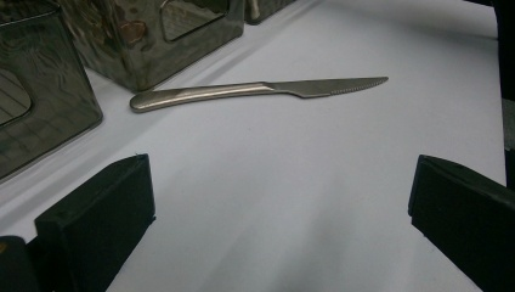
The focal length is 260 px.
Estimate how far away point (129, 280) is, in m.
0.12
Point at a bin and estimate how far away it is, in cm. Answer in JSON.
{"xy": [151, 37], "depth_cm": 19.4}
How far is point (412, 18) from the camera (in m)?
0.37
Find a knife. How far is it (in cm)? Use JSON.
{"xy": [255, 93], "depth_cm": 22.3}
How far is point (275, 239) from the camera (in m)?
0.14
